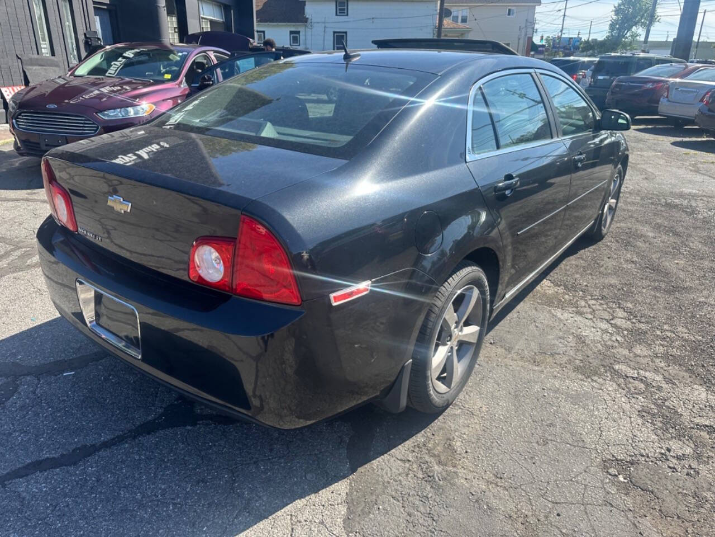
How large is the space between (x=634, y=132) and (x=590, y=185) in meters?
10.9

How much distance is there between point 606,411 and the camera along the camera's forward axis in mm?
2857

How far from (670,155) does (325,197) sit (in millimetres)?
10393

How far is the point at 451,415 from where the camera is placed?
2779 millimetres

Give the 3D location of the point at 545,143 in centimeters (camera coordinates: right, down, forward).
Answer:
(116, -77, 338)

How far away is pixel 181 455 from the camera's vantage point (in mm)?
2387

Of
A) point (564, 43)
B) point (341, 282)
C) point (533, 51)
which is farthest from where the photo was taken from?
point (564, 43)

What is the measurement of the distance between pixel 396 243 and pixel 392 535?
110 centimetres

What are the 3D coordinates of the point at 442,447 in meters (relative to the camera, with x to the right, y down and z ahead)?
(0.39, 0.83, 2.54)

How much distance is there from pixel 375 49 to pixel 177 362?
2.29m

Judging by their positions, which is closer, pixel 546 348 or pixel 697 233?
pixel 546 348

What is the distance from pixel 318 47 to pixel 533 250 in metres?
42.1

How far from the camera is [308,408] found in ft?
6.59

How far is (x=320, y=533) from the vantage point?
2.05m

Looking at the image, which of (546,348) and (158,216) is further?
(546,348)

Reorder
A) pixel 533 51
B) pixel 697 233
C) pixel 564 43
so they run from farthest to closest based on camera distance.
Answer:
1. pixel 564 43
2. pixel 533 51
3. pixel 697 233

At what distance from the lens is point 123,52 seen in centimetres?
812

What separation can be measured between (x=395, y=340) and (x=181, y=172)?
1060 millimetres

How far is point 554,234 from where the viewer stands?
3.66 m

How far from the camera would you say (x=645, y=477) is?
2410 mm

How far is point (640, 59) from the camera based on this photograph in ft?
56.6

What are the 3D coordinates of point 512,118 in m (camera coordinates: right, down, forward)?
(0.88, -0.85, 3.11)

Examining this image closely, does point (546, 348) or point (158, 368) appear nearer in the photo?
point (158, 368)
